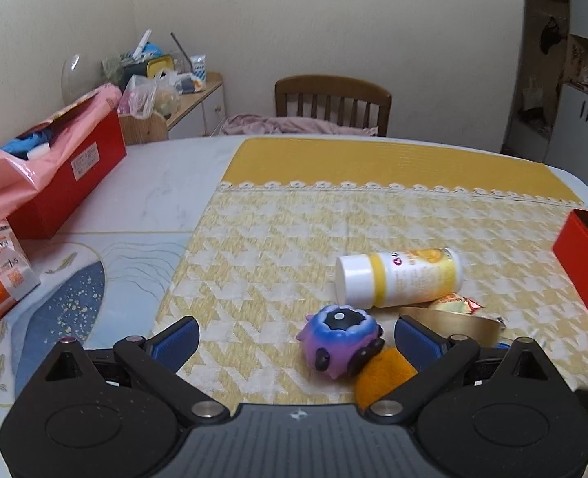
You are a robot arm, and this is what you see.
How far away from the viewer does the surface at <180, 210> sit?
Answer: 15.0 in
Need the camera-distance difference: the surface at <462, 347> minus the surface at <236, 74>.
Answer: -38.2 in
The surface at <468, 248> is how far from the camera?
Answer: 12.1 in
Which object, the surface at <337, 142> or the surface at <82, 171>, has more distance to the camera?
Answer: the surface at <337, 142>
